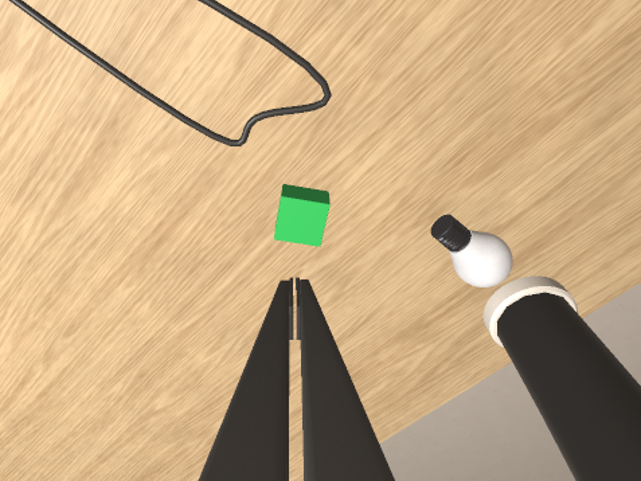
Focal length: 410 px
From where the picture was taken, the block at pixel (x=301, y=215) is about 36.1 cm away.
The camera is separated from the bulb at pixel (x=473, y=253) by 37.2 cm.
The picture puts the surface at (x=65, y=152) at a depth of 35.2 cm.
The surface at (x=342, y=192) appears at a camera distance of 38.3 cm.
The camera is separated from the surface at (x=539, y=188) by 38.8 cm.
